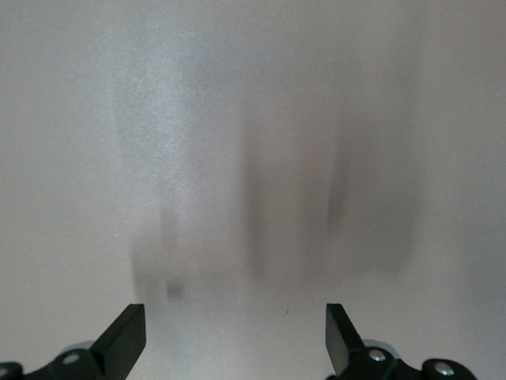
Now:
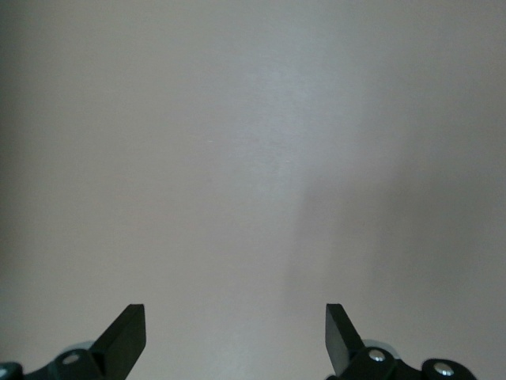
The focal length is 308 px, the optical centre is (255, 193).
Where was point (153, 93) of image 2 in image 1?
out of view
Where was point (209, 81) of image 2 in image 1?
out of view
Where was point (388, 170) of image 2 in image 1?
[304, 209]
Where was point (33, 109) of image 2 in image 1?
out of view
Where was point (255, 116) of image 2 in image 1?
[19, 163]
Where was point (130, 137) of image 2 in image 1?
out of view
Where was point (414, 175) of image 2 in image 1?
[349, 207]
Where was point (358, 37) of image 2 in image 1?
out of view
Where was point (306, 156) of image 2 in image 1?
[147, 218]
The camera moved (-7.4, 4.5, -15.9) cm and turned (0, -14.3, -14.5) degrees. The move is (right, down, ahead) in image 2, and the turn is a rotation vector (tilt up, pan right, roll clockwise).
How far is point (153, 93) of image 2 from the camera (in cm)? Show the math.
Match in image 1: out of view, so can't triangulate
Estimated depth ≈ 36.9 cm
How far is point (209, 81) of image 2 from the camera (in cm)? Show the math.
Match in image 1: out of view, so can't triangulate
Estimated depth ≈ 35.0 cm
